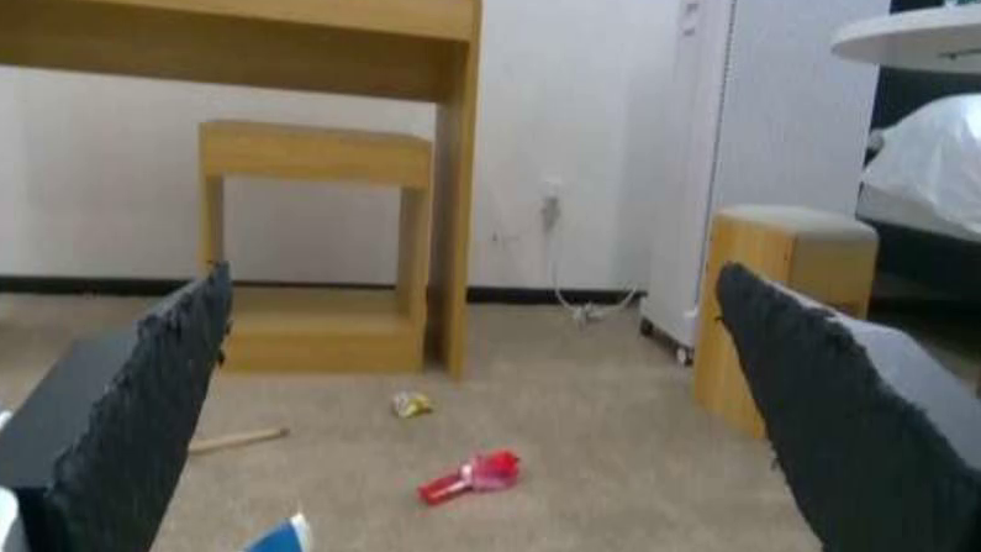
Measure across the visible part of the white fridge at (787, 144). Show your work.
True size ≈ 59.8 cm
Opposite edges: (668, 127), (862, 156)
Apparent size = √((862 - 668)² + (156 - 127)²) = 196 px
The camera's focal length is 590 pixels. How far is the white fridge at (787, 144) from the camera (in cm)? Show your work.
Distance from the camera = focal length · true size / apparent size = 590 · 59.8 / 196 = 180.0 cm
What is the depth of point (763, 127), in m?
1.78
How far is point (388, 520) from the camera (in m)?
1.07
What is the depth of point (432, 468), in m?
1.24
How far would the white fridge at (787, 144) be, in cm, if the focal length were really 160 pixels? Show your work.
Distance from the camera = focal length · true size / apparent size = 160 · 59.8 / 196 = 48.8 cm
